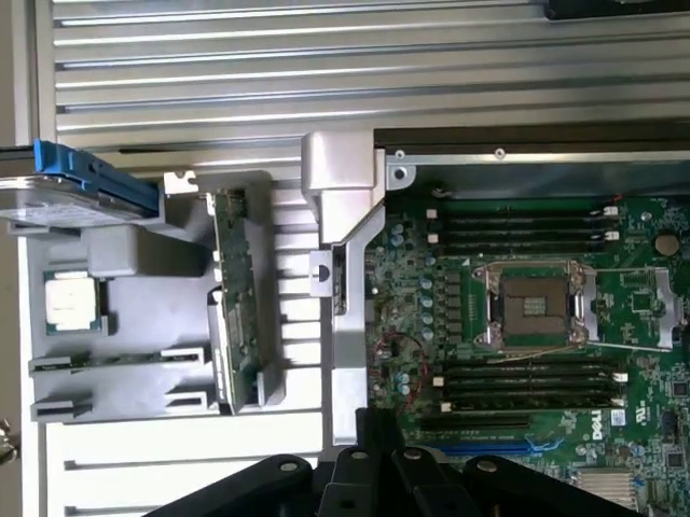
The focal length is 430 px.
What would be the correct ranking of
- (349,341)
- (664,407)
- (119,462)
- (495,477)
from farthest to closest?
1. (119,462)
2. (664,407)
3. (349,341)
4. (495,477)

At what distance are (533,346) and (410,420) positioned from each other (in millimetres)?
120

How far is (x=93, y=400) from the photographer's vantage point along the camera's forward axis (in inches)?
14.40

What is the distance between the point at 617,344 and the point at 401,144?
278mm

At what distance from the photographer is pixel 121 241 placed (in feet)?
0.762

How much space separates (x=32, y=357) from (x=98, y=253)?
0.685 ft

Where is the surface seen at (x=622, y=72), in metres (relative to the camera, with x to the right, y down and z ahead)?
(0.259, -0.178, 0.390)

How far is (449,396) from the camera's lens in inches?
13.70

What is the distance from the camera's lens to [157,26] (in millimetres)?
387

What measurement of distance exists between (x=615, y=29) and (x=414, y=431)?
410mm

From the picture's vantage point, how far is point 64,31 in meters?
0.386

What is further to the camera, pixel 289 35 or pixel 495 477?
pixel 289 35

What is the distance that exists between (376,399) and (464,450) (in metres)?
0.083

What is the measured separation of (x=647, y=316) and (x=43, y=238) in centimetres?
52.0

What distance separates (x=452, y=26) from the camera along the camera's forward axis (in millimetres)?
390

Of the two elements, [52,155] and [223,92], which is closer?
[52,155]

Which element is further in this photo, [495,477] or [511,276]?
[511,276]

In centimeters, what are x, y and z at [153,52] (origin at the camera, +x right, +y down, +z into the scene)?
(-17.5, -19.5, 38.6)

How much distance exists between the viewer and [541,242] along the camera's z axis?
35.6 cm

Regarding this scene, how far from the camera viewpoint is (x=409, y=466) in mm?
100

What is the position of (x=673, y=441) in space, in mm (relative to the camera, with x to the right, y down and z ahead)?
(274, 148, 349)

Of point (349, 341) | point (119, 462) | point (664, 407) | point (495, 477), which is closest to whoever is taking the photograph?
point (495, 477)

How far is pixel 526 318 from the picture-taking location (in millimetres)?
352
